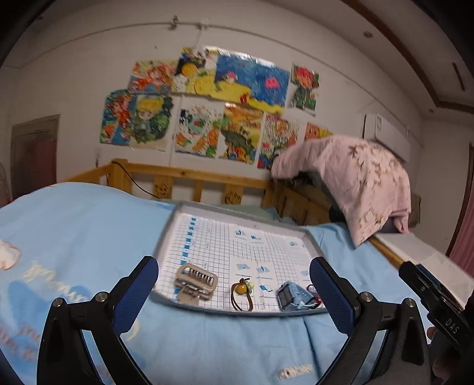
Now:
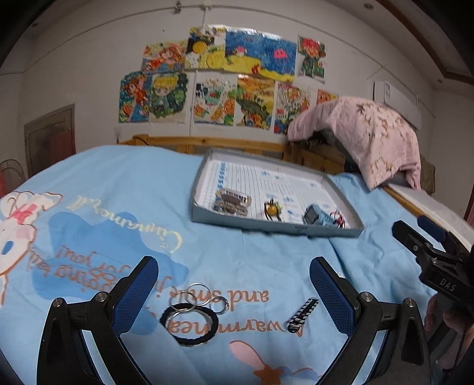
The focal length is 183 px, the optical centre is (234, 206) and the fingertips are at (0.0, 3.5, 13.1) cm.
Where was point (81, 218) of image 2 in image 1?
[35, 294]
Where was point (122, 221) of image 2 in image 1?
[77, 297]
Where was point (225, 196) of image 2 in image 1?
[187, 277]
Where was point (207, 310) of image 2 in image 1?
out of view
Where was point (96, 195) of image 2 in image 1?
[51, 262]
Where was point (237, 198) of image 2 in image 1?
[201, 278]
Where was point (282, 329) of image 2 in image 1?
out of view
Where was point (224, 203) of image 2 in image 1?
[186, 285]
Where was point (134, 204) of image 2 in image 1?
[89, 276]
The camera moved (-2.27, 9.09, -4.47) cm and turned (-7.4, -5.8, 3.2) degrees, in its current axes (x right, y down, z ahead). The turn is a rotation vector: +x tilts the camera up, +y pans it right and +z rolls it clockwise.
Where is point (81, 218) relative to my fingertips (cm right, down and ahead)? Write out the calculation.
Same point in image 1: (35, 294)
Lens distortion: too large to triangulate
Depth by eye ≈ 18.4 cm
Right of the camera ≈ -20.7 cm
Down from the camera ≈ 1.5 cm
Offset = (right, down, depth) − fingertips = (-20.7, 1.5, 18.4) − (0.0, 3.5, 13.1) = (-20.7, -2.0, 5.3) cm
Is that point where the fingertips would close? no
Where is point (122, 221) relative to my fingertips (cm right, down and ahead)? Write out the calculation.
Same point in image 1: (77, 297)
Lens distortion: too large to triangulate
Depth by eye ≈ 23.2 cm
Right of the camera ≈ -16.5 cm
Down from the camera ≈ 2.1 cm
Offset = (right, down, depth) − fingertips = (-16.5, 2.1, 23.2) − (0.0, 3.5, 13.1) = (-16.5, -1.4, 10.1) cm
Is that point where the fingertips would close? no
